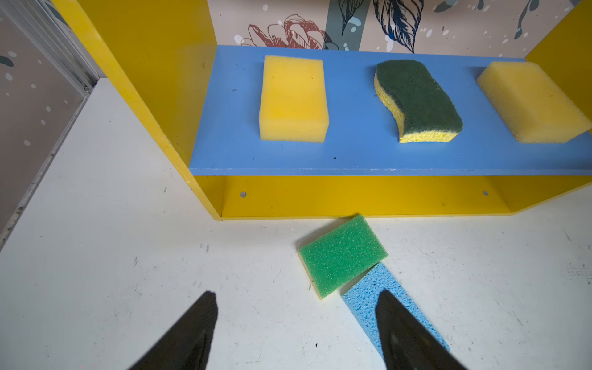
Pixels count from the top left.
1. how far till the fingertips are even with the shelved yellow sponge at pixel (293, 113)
15.4 cm
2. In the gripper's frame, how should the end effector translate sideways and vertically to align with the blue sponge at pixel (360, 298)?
right by 9.2 cm / down by 17.1 cm
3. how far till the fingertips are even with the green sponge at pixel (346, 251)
16.5 cm
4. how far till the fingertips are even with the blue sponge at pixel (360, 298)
12.1 cm
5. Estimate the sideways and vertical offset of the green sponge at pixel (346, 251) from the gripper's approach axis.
right by 7.8 cm / down by 13.3 cm
